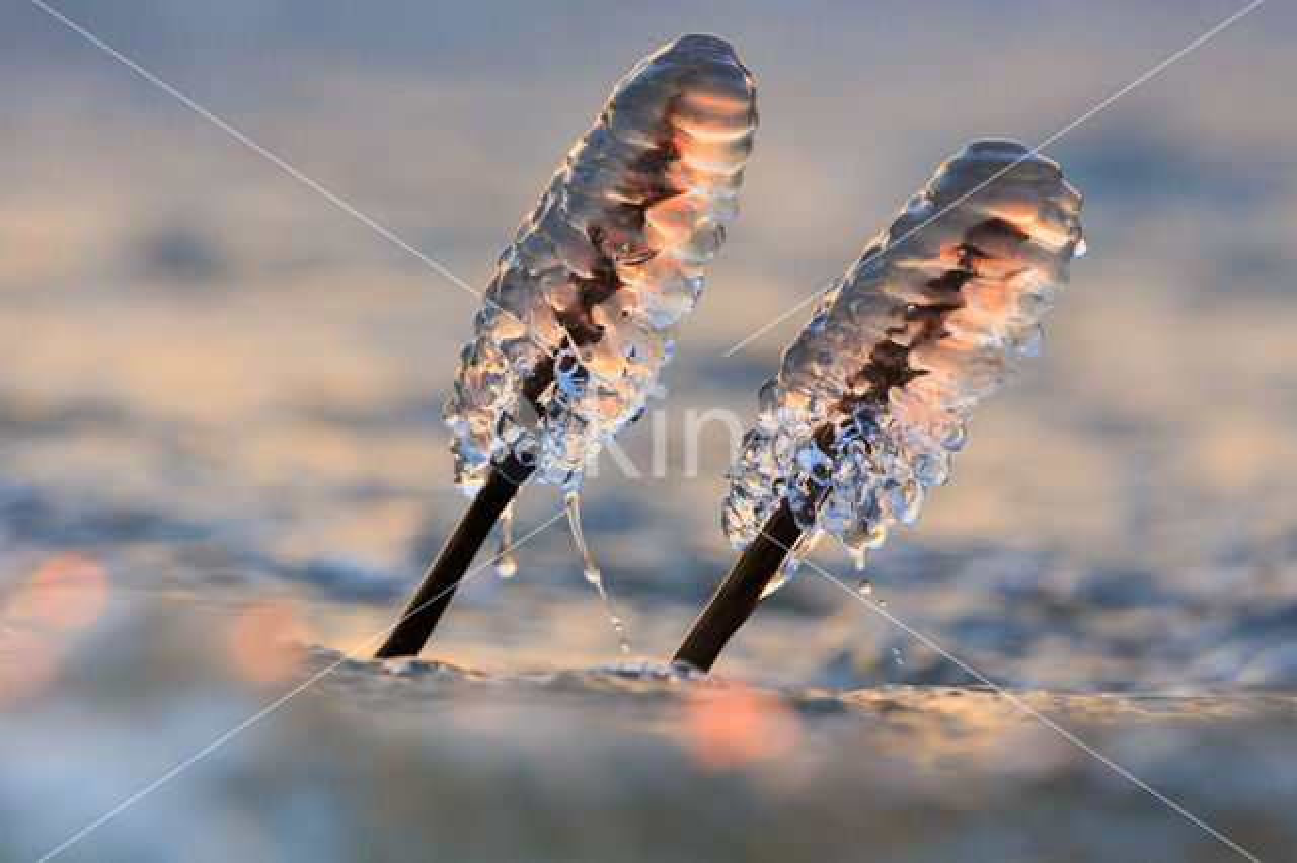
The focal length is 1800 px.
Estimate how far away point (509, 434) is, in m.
0.452
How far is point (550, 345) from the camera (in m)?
0.449
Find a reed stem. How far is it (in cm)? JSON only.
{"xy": [452, 562], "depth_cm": 46.2}
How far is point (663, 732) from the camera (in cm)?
39.7
